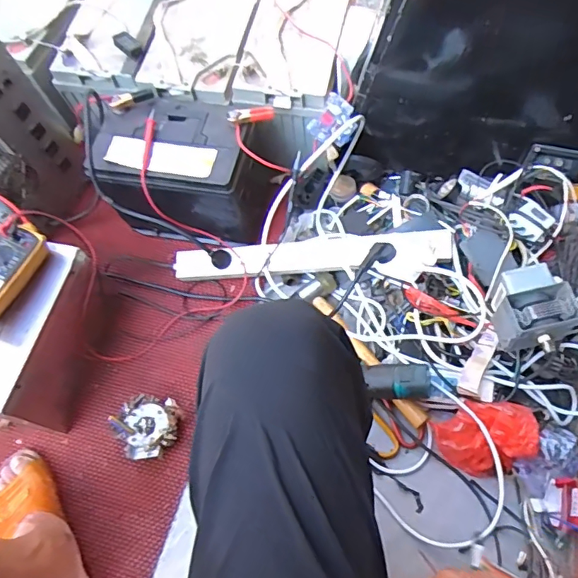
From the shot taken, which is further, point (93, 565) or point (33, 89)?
point (33, 89)

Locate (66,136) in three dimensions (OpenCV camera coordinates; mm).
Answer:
(-402, -276, 945)

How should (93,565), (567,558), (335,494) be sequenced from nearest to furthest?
1. (335,494)
2. (567,558)
3. (93,565)

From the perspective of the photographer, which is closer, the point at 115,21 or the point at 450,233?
the point at 450,233

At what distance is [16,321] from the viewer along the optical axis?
75.3 cm

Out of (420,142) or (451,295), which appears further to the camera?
(420,142)

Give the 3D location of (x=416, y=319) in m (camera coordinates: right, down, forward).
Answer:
(0.203, 0.048, 0.771)

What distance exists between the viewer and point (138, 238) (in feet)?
3.225

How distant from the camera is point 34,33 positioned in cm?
92.8

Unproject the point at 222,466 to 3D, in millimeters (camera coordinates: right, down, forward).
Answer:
(-49, 132, 367)

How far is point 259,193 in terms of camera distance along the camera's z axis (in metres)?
0.922

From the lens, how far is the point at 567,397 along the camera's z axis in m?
0.733

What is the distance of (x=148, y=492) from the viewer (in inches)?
30.48

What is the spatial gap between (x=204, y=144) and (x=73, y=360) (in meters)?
0.407

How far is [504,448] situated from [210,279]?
21.75 inches

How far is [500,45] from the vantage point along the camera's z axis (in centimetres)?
84.4

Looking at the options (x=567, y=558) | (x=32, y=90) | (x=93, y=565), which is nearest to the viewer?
(x=567, y=558)

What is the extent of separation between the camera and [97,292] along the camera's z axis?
0.835 metres

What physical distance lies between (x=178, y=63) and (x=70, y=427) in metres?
0.633

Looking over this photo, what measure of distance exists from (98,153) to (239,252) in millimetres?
267

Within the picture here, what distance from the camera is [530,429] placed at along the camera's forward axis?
656 millimetres

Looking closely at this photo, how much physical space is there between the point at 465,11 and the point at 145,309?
761mm

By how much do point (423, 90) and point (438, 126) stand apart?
0.235 feet
